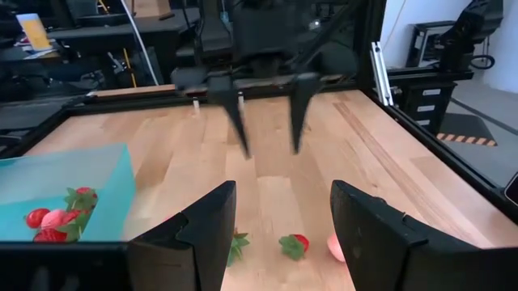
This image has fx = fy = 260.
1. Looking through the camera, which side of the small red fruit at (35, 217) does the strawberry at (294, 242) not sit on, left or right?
Left.
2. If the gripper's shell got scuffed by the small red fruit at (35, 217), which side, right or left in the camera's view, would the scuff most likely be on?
Left.
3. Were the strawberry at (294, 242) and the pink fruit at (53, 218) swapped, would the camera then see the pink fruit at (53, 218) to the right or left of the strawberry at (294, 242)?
Right.
